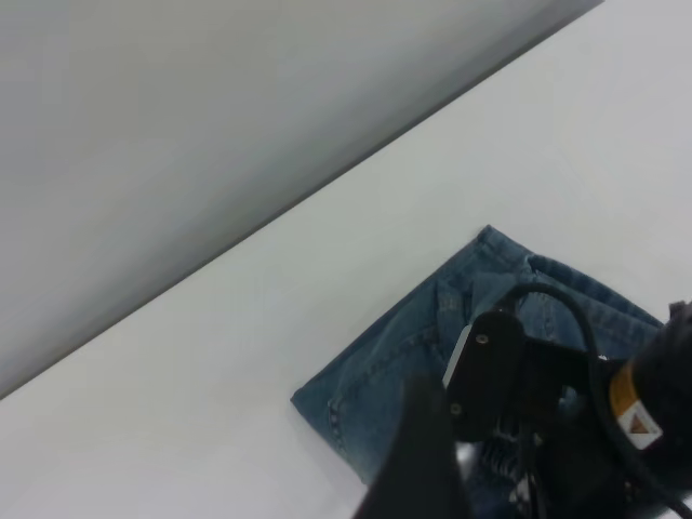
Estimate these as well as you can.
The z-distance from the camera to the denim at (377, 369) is 51.9 cm.
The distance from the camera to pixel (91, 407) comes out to 53.5 cm.
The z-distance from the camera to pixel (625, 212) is 57.3 cm.
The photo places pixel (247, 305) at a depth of 57.3 cm.
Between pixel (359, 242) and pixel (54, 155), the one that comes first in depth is pixel (54, 155).
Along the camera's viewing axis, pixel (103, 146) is 47.1 cm out.
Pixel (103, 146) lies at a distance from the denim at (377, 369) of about 26.1 cm.
